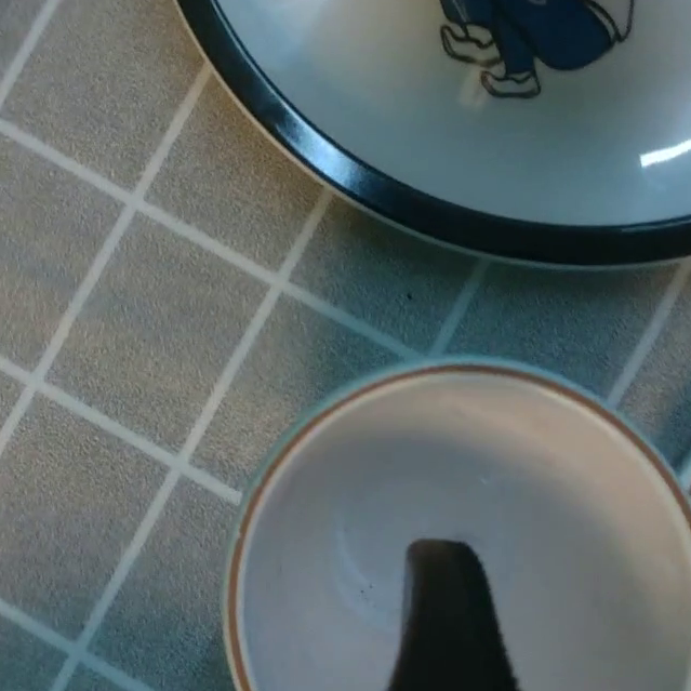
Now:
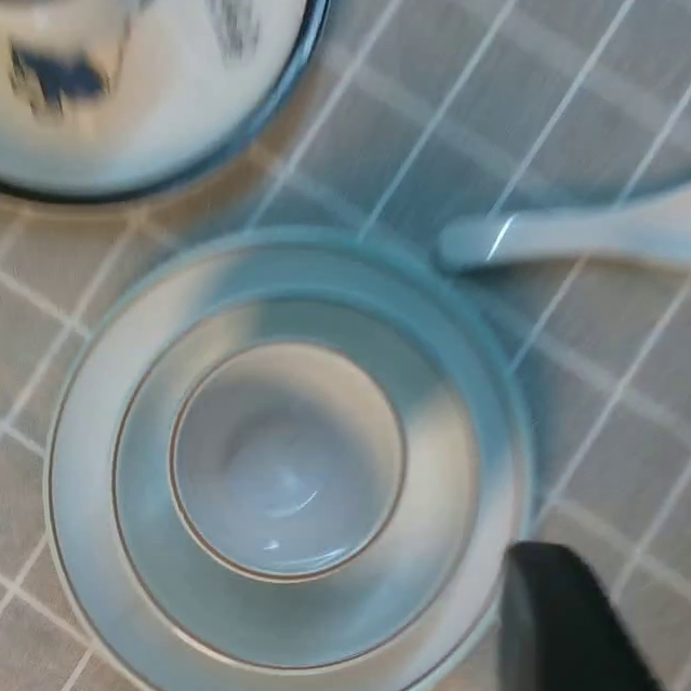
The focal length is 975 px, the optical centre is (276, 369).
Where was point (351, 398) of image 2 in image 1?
out of view
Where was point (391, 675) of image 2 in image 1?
out of view
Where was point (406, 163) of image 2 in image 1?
out of view
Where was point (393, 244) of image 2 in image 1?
out of view
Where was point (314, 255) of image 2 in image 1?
out of view
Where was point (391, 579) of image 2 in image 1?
out of view
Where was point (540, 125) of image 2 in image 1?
out of view
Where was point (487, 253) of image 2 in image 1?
out of view
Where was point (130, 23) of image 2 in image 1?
out of view
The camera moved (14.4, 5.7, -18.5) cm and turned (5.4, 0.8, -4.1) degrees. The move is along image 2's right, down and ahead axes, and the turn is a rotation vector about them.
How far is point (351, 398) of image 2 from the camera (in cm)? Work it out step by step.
Same point in image 1: out of view, so can't triangulate
Depth by eye ≈ 37.5 cm
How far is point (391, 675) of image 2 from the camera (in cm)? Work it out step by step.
Same point in image 1: out of view, so can't triangulate
Depth by eye ≈ 35.8 cm
